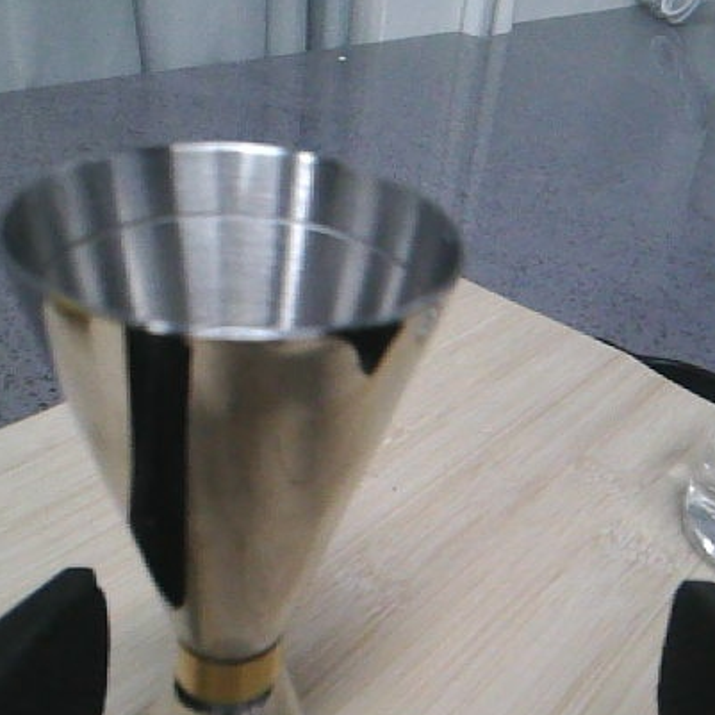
* **three-part TCP move to the jigger:** 20 mm to the left, 42 mm up, 15 mm forward
